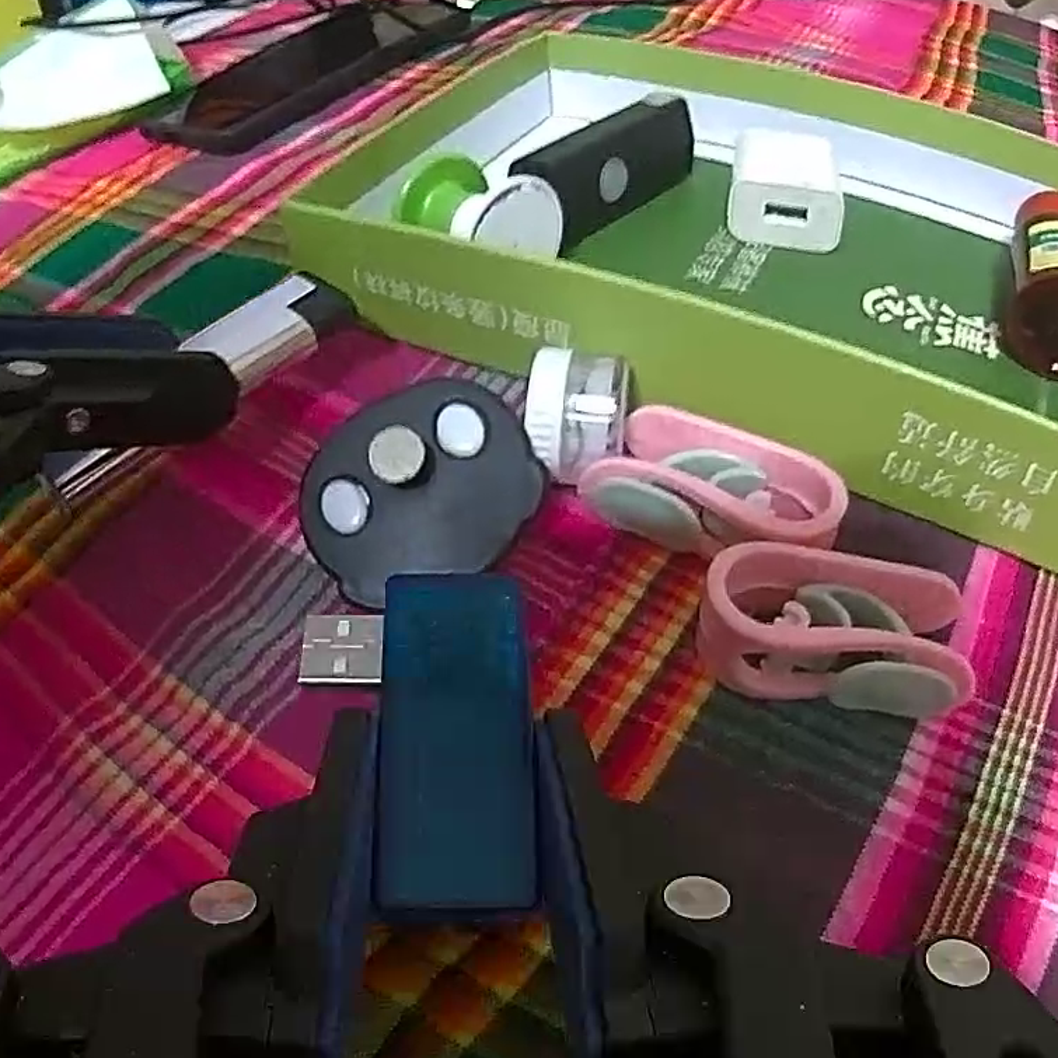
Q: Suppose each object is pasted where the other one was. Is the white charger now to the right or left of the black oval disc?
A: left
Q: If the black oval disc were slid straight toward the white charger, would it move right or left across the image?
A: right
